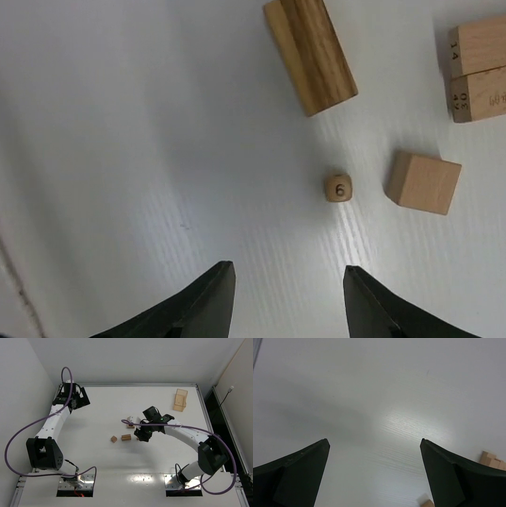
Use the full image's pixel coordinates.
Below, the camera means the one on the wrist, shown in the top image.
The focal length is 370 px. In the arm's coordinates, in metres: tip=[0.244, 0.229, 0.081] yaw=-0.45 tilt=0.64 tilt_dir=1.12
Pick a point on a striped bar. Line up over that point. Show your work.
Striped bar: pixel (308, 49)
Going straight down, the gripper lands at: (287, 224)
Gap right in the image ~ 0.013 m
Gap up in the image ~ 0.100 m
Image right, in the arm's axes = (cos(yaw), sin(yaw)) = (cos(-0.45), sin(-0.45)) = (0.900, -0.435)
Image up, in the arm's axes = (-sin(yaw), cos(yaw)) = (0.435, 0.900)
Move = gap right * image right + gap up * image up = 0.013 * (0.900, -0.435) + 0.100 * (0.435, 0.900) = (0.055, 0.084) m
New position = tip + move = (0.244, 0.229) + (0.055, 0.084) = (0.299, 0.313) m
Length of the move = sqrt(0.055**2 + 0.084**2) = 0.100 m
Lined up to begin with (within 0.02 m)? 0.100 >= 0.02, so no
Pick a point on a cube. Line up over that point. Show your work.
Cube: pixel (425, 181)
Going straight down, the gripper lands at: (287, 224)
Gap right in the image ~ 0.078 m
Gap up in the image ~ 0.031 m
Image right, in the arm's axes = (cos(yaw), sin(yaw)) = (cos(-0.45), sin(-0.45)) = (0.900, -0.435)
Image up, in the arm's axes = (-sin(yaw), cos(yaw)) = (0.435, 0.900)
Move = gap right * image right + gap up * image up = 0.078 * (0.900, -0.435) + 0.031 * (0.435, 0.900) = (0.084, -0.006) m
New position = tip + move = (0.244, 0.229) + (0.084, -0.006) = (0.328, 0.223) m
Length of the move = sqrt(0.084**2 + (-0.006)**2) = 0.084 m
Lined up to begin with (within 0.02 m)? 0.084 >= 0.02, so no
